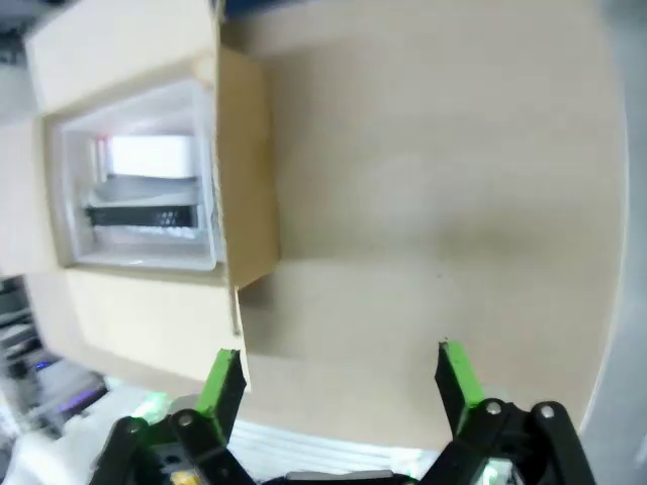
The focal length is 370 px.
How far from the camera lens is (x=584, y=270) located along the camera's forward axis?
33.3 centimetres

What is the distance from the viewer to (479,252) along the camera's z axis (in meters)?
0.371

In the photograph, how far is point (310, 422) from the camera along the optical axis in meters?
0.503

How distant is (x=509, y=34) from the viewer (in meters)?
0.305

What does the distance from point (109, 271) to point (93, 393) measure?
2.221 metres

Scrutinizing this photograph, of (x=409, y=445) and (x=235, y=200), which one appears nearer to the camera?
(x=235, y=200)

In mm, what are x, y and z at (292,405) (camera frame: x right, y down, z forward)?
(-47, 227, 505)

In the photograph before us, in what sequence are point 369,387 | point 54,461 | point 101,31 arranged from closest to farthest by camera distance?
point 101,31 < point 369,387 < point 54,461

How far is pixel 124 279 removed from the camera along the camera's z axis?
42.1 cm

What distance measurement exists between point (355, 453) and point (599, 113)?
696 mm

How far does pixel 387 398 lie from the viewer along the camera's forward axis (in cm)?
44.9

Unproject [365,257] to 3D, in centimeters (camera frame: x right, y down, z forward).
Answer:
(4.7, 0.7, 41.5)

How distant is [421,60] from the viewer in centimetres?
34.3

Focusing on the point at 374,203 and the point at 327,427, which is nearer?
the point at 374,203

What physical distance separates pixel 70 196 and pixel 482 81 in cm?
57.1

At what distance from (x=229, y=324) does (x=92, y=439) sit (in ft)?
2.045

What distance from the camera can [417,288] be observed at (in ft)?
1.324

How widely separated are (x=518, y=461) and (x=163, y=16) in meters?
0.430

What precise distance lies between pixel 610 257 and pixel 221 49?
1.522 ft

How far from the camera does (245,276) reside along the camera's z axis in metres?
0.382

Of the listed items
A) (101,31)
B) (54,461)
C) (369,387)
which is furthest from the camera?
(54,461)

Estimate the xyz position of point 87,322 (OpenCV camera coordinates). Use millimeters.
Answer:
(-376, 114, 490)
